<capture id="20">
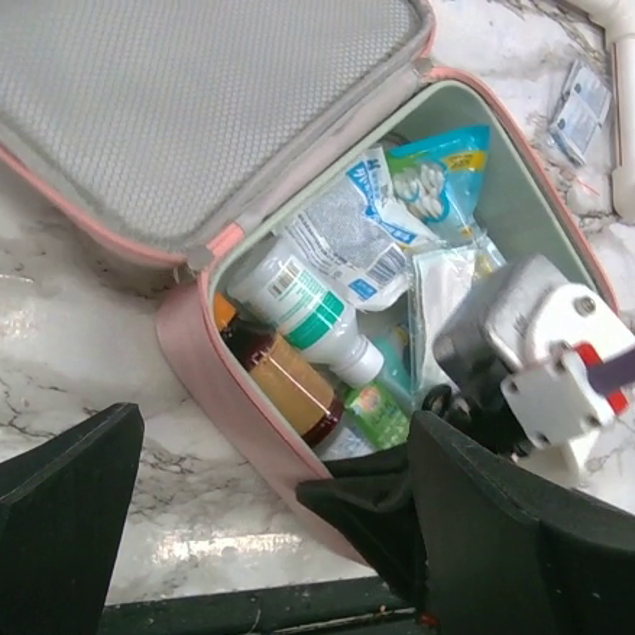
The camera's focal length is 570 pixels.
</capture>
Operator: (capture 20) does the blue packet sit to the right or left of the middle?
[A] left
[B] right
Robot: B
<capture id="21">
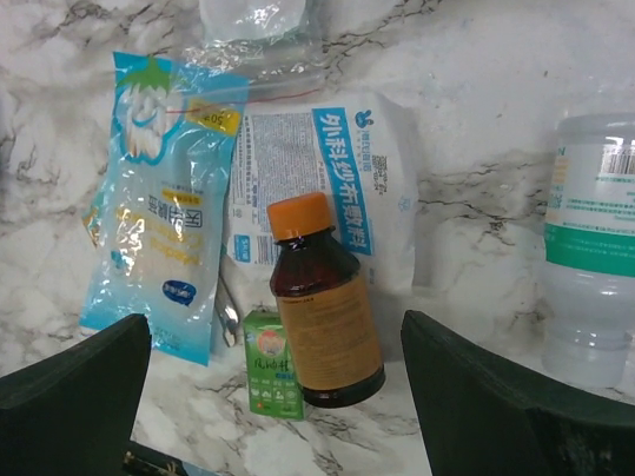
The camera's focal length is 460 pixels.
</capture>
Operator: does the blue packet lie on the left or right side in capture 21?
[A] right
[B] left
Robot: B
